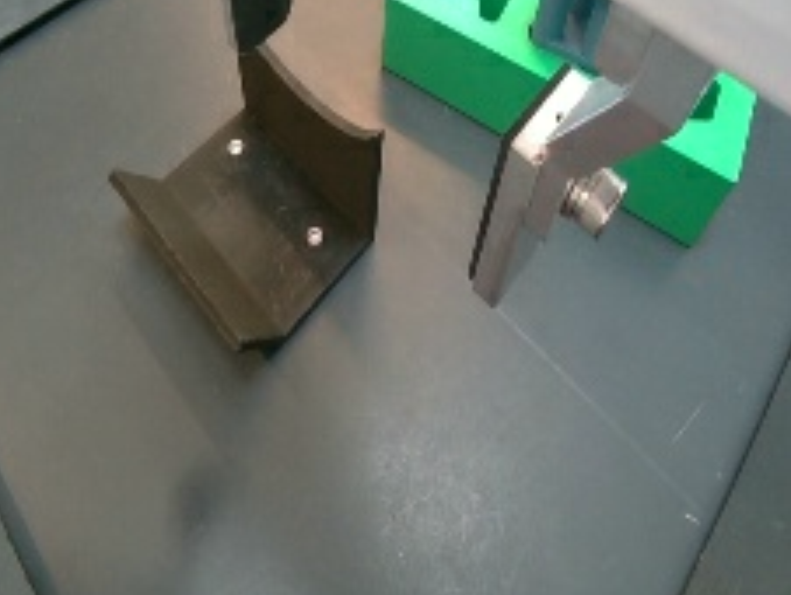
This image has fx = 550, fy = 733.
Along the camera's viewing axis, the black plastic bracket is 347 mm out.
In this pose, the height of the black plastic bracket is 61 mm.
